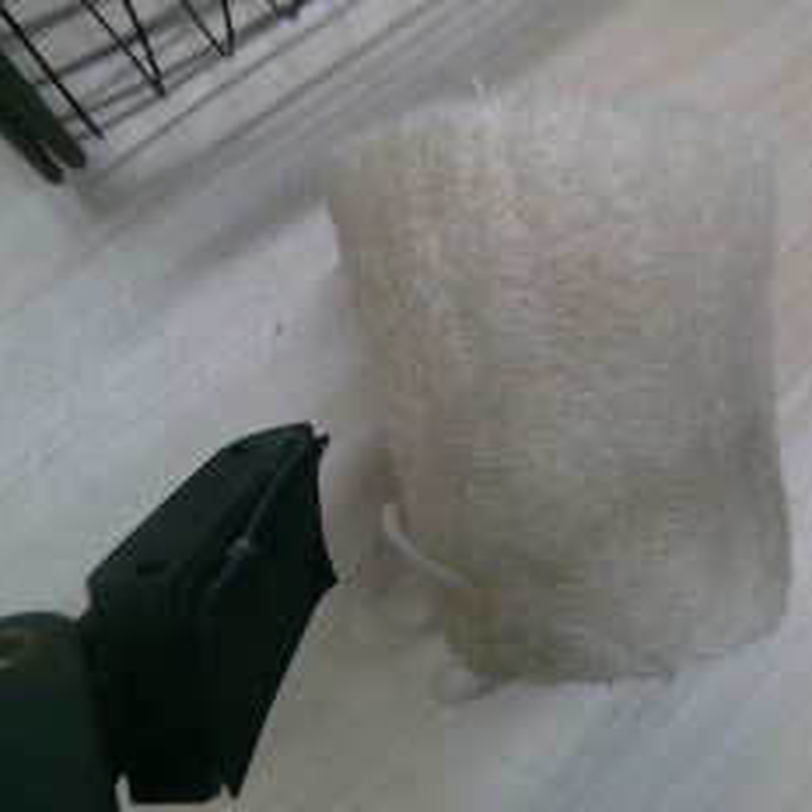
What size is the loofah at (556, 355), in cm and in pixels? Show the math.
Physical size ≈ 7.2 cm
Opposite edges: (546, 97), (570, 678)
Size in pixels = √((570 − 546)² + (678 − 97)²) = 581 px
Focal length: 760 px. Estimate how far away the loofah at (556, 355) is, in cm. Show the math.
Distance from the camera = focal length × physical size ÷ size in pixels = 760 × 7.2 ÷ 581 = 9.4 cm
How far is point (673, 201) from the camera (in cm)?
9.1
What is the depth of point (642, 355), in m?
0.09
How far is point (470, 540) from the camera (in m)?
0.10
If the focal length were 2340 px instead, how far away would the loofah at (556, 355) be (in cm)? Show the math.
Distance from the camera = focal length × physical size ÷ size in pixels = 2340 × 7.2 ÷ 581 = 29.0 cm
